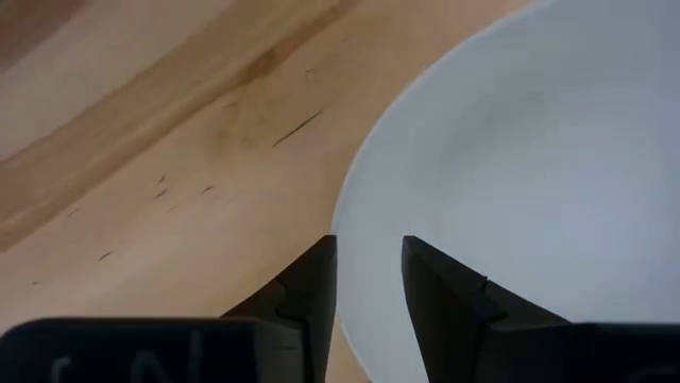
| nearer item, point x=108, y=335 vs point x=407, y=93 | Point x=108, y=335. |
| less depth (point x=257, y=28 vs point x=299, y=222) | Point x=257, y=28. |
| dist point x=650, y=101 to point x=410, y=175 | 10 cm. |
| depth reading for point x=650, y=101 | 14 cm. |
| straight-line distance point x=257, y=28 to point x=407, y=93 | 6 cm. |
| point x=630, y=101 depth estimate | 14 cm. |
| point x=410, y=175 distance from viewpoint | 15 cm. |
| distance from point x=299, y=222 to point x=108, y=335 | 12 cm. |
